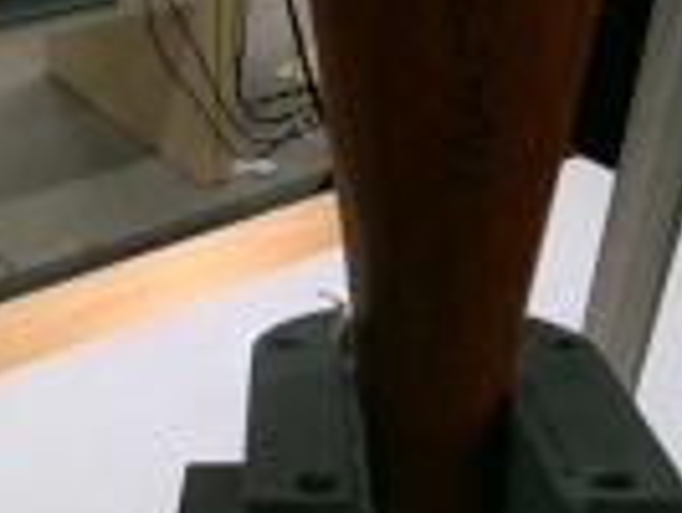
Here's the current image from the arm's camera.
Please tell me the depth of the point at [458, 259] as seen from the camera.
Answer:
0.08 m
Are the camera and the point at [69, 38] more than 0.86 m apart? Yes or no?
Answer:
Yes
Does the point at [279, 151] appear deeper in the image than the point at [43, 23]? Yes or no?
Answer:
Yes
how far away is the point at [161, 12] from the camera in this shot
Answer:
1.66 m
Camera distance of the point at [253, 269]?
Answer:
0.59 m
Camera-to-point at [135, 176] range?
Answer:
1.83 m
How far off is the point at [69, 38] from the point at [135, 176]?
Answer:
0.34 m
